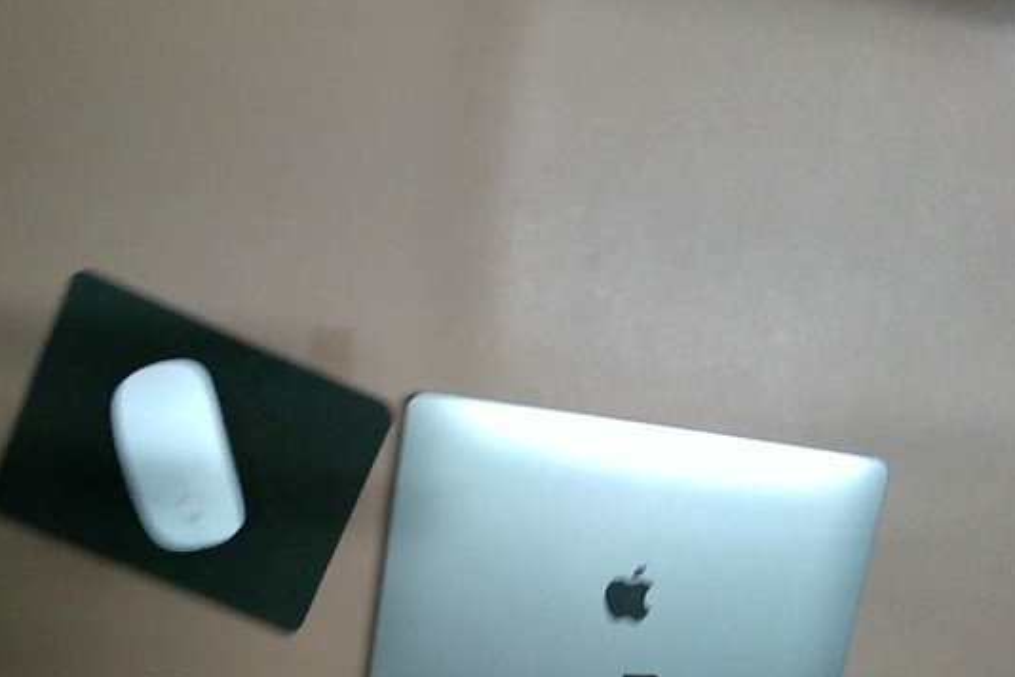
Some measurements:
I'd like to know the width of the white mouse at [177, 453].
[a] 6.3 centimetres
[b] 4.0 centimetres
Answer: a
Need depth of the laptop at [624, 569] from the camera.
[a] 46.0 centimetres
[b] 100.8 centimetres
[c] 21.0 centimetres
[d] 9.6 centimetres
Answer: a
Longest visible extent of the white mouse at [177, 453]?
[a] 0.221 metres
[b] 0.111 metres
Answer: b
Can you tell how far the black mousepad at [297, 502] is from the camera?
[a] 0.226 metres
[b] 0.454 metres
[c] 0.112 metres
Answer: b
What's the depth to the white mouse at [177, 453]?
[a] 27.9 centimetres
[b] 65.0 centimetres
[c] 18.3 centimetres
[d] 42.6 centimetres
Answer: d
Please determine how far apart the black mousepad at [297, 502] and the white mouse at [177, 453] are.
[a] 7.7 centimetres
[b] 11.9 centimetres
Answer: a
